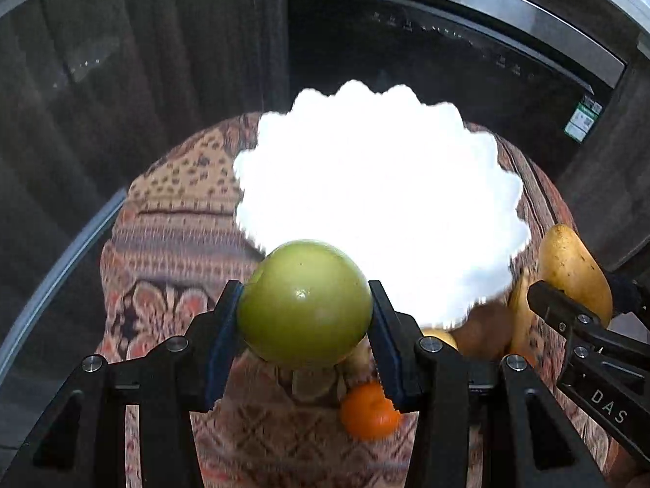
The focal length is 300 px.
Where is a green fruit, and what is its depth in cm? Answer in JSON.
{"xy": [305, 306], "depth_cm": 8.6}
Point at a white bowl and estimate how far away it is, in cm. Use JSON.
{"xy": [386, 178], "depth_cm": 33.2}
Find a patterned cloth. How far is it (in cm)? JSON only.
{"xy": [275, 449], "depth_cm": 18.1}
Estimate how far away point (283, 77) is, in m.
0.610
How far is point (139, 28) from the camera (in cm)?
29.2
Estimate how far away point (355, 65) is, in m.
0.508
